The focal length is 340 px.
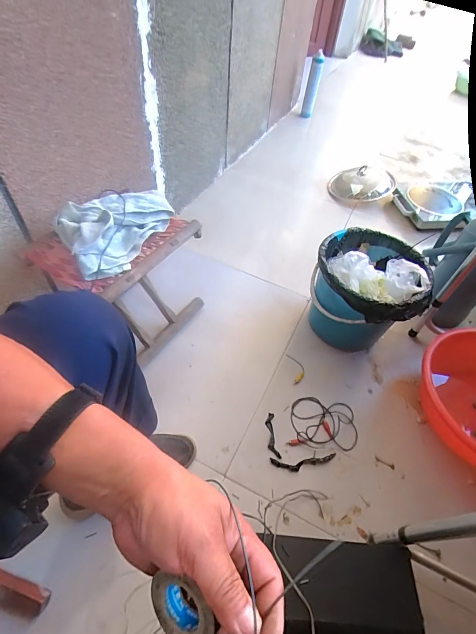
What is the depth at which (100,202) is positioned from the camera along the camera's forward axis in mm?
743

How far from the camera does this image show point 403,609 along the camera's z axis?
518mm

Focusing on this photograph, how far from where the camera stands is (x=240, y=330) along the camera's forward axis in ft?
3.21

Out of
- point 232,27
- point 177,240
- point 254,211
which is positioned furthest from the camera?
point 254,211

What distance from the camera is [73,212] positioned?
704 millimetres

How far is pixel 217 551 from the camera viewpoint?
0.22m

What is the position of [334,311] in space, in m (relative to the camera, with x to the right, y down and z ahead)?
(0.236, -0.014, 0.825)

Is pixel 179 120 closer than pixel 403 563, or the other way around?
pixel 403 563

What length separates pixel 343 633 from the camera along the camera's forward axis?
51.2cm

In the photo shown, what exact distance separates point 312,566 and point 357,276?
592 mm

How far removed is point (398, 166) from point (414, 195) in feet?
0.76

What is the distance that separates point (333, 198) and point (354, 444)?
1006mm

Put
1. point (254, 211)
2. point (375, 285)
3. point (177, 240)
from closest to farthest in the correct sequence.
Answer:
point (177, 240) → point (375, 285) → point (254, 211)

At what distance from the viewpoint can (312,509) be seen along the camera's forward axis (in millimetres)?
712

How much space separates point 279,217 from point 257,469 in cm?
113.2

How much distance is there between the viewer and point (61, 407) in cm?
26.3

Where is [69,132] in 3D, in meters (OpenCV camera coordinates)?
(-0.385, -0.421, 0.768)

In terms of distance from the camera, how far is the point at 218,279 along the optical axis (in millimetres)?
1089

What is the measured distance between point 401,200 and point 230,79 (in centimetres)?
74.8

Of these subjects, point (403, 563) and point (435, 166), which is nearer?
point (403, 563)

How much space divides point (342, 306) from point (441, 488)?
1.497ft

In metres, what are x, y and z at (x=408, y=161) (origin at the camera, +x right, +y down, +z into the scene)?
(0.757, -0.690, 1.495)

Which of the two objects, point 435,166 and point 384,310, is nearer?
point 384,310
